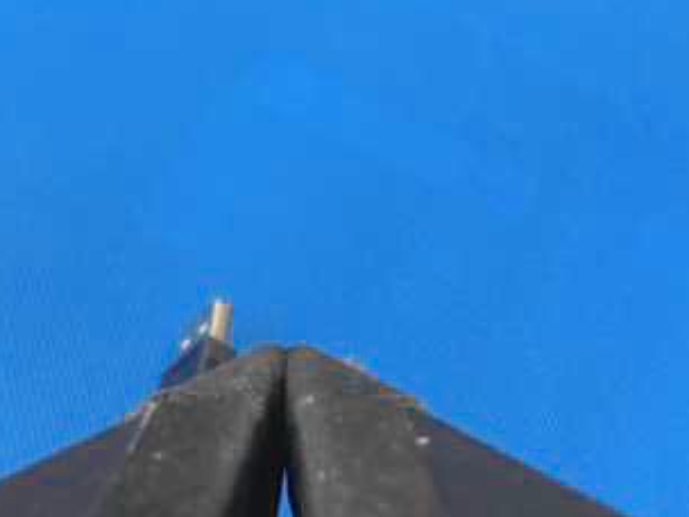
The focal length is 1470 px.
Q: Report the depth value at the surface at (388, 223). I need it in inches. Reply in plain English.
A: The camera is separated from the surface at (388, 223) by 12.9 inches.
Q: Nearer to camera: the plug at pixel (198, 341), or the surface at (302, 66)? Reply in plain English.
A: Comparing the plug at pixel (198, 341) with the surface at (302, 66), the nearer to the camera is the plug at pixel (198, 341).
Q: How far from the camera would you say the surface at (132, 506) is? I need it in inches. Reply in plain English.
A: The depth of the surface at (132, 506) is 4.0 inches.
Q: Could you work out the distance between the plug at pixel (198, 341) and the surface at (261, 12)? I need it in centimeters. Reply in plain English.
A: The distance separating the plug at pixel (198, 341) and the surface at (261, 12) is roughly 11.2 centimeters.
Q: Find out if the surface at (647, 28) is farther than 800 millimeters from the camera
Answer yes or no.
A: No.
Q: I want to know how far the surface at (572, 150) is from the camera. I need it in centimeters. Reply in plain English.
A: The camera is separated from the surface at (572, 150) by 36.0 centimeters.
